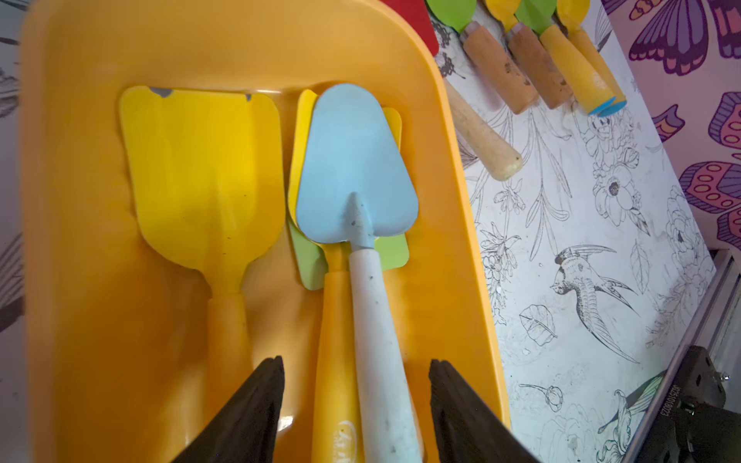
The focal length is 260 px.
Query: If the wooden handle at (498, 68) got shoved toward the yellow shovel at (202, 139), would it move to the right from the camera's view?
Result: no
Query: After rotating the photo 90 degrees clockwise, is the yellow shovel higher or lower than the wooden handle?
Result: higher
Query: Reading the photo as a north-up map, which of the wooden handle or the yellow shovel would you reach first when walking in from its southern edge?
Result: the yellow shovel
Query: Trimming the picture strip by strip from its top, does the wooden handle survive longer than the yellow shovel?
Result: no
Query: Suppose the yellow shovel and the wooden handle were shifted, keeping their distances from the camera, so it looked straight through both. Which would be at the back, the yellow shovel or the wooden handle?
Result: the wooden handle
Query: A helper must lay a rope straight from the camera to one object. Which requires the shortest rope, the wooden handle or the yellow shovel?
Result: the yellow shovel
